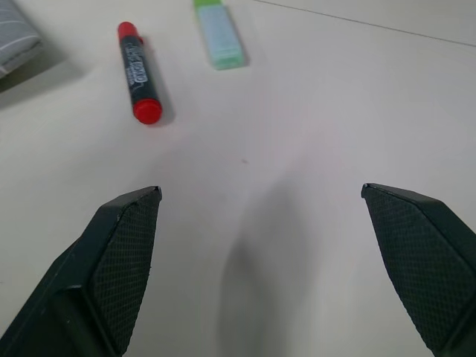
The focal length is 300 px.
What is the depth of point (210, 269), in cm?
13.7
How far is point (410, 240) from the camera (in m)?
0.075
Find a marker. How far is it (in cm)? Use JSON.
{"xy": [146, 103], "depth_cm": 17.8}
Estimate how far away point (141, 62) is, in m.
0.206
